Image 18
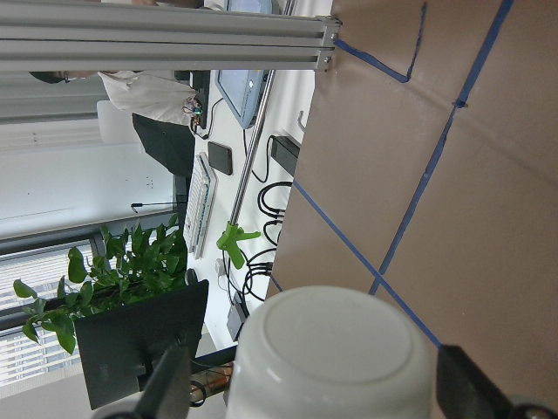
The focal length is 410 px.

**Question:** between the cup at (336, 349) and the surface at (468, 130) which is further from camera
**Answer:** the surface at (468, 130)

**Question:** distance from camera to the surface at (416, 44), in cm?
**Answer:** 43.8 centimetres

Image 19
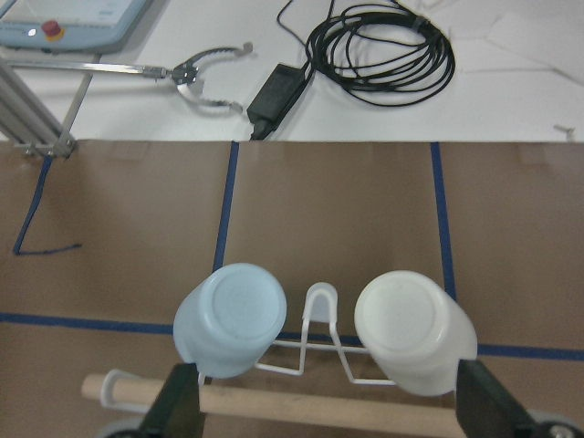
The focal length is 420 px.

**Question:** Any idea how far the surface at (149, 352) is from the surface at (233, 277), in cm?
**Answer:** 19.8 centimetres

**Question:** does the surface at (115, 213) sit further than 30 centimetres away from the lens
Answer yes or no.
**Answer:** yes

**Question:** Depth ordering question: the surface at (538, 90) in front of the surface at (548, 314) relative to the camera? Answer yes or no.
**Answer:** no

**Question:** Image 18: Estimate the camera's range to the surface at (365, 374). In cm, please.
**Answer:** 10.3 centimetres

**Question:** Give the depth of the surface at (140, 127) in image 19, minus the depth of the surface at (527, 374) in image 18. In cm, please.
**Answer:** 26.7 centimetres

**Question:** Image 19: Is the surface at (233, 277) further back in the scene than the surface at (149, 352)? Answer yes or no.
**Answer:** no

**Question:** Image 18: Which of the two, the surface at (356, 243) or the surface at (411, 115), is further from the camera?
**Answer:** the surface at (356, 243)

